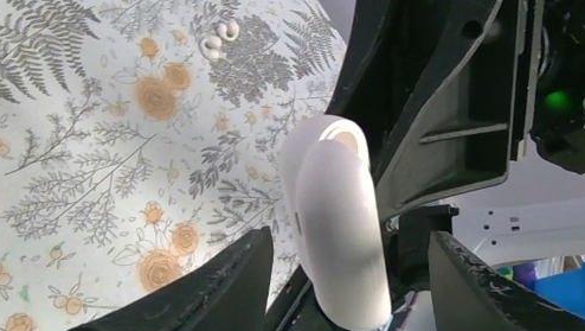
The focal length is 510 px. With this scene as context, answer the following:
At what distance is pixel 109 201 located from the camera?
454 mm

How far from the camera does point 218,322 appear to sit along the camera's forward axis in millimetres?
89

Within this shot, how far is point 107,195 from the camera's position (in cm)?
45.4

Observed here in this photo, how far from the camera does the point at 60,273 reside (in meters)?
0.408

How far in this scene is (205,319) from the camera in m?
0.084

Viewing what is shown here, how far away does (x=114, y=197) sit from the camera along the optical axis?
0.457 m

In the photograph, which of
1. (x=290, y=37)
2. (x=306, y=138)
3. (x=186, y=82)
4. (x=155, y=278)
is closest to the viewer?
(x=306, y=138)

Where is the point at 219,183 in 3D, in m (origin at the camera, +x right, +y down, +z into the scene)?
(-0.073, 0.019, 0.542)

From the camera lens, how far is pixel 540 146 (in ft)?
1.002

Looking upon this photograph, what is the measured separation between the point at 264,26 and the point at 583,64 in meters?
0.472

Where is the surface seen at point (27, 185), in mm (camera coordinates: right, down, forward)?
(-200, 16, 413)

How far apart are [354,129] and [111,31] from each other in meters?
0.417

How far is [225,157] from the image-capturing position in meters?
0.559

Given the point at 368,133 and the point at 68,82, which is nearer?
the point at 368,133

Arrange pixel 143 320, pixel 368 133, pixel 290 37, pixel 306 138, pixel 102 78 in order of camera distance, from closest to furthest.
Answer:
pixel 143 320, pixel 306 138, pixel 368 133, pixel 102 78, pixel 290 37

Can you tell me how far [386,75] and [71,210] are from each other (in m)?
0.315

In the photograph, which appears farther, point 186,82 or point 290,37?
point 290,37

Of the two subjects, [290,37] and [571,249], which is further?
[290,37]

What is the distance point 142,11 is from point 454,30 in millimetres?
433

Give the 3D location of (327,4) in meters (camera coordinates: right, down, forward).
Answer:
(0.057, -0.254, 0.807)

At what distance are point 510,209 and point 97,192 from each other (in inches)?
15.77

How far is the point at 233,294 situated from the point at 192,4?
0.550m

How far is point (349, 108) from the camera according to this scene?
198mm
